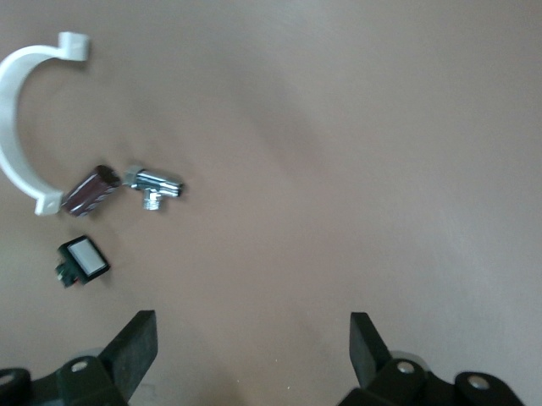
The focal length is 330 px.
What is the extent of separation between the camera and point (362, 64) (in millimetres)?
281

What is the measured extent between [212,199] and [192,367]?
20.8 centimetres

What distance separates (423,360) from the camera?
32.2 cm

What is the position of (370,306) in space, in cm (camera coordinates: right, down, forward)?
(9.6, 9.9, 32.3)

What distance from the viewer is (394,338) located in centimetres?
32.5

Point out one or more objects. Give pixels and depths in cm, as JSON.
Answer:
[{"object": "small black switch", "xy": [83, 260], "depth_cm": 35.8}, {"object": "chrome fitting", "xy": [154, 184], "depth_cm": 32.8}, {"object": "white curved clip", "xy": [8, 111], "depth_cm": 36.4}]

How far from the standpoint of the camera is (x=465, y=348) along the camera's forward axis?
0.311m

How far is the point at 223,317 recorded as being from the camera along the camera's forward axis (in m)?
0.362

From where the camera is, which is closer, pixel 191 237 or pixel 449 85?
pixel 449 85

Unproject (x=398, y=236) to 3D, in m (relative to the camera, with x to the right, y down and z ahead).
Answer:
(0.116, 0.028, 0.303)

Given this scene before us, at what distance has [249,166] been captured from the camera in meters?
0.321

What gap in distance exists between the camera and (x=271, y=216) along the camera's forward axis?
1.070 feet

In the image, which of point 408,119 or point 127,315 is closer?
point 408,119

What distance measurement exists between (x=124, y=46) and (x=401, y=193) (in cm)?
30.4

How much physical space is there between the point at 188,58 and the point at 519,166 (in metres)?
0.309

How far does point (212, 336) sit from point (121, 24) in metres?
0.341

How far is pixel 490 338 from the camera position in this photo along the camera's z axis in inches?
11.96

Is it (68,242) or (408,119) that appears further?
(68,242)
